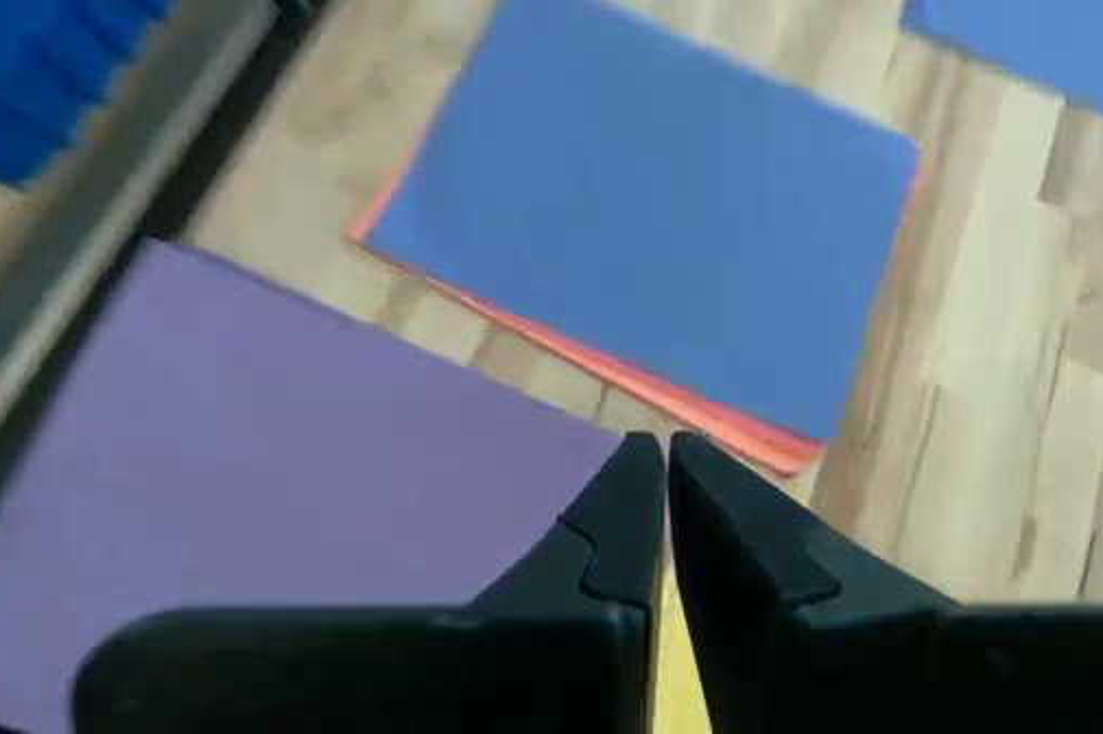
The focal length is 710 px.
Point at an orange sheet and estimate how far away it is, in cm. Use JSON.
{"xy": [778, 448], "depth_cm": 42.9}
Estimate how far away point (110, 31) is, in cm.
38.6
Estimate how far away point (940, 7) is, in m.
0.529
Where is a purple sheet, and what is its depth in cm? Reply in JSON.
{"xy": [274, 462], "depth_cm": 38.5}
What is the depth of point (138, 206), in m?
0.405
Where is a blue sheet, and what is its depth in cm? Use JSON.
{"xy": [647, 197], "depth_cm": 45.8}
